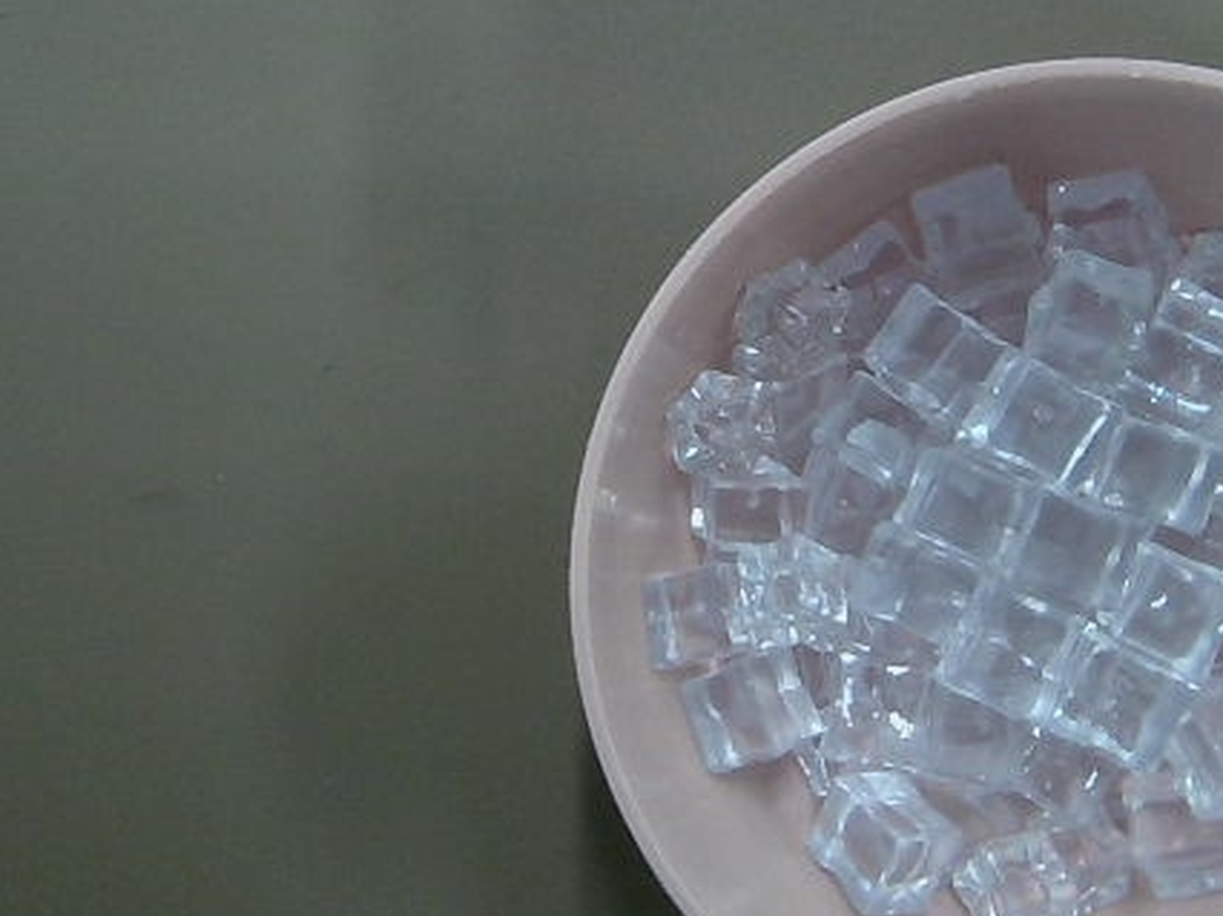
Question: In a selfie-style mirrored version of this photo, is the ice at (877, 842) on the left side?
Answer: yes

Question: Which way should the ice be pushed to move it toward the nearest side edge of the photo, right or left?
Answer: right

